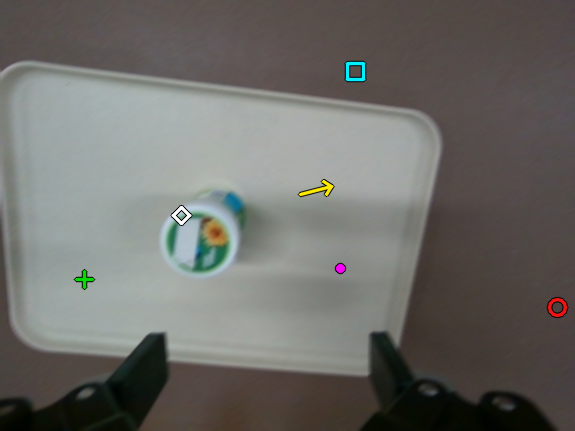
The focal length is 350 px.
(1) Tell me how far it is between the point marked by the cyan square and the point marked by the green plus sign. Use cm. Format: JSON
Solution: {"estimate_cm": 32.0}
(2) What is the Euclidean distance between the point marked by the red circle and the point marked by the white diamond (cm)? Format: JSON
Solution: {"estimate_cm": 39.1}
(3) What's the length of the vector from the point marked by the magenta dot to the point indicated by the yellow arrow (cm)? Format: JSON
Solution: {"estimate_cm": 8.3}
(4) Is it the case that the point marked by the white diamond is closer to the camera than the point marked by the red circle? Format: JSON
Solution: {"estimate": true}
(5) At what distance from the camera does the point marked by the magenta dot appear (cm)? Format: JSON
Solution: {"estimate_cm": 34.1}
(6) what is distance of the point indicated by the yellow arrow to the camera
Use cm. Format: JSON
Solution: {"estimate_cm": 32.2}
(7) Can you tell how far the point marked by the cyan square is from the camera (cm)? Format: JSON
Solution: {"estimate_cm": 30.1}
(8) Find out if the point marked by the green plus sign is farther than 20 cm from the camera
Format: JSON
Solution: {"estimate": true}
